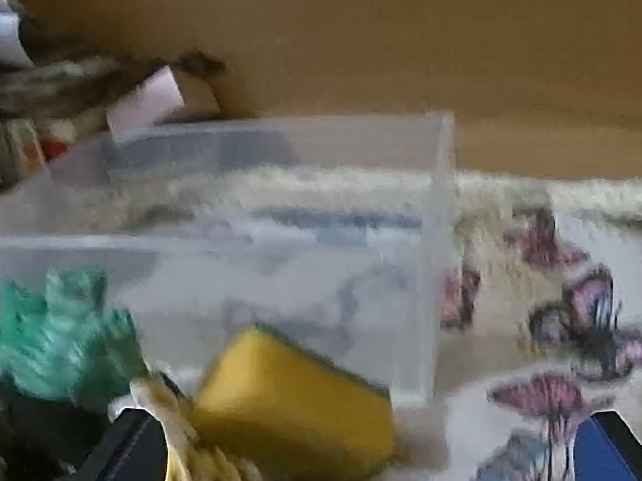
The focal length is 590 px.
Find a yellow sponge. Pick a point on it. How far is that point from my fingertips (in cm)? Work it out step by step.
Where the fingertips would meet: at (374, 431), depth ~ 12.9 cm
Yellow sponge: at (273, 403), depth ~ 18.2 cm
Forward = object depth - fingertip depth = 18.2 - 12.9 = 5.3 cm
Right of the fingertips ~ -3.1 cm
Down from the fingertips ~ 0.6 cm
Straight-line distance = sqrt(forward**2 + right**2 + down**2) = sqrt(5.3**2 + (-3.1)**2 + 0.6**2) = 6.2 cm
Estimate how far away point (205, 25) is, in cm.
47.2
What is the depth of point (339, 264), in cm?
22.4
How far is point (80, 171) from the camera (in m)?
0.375
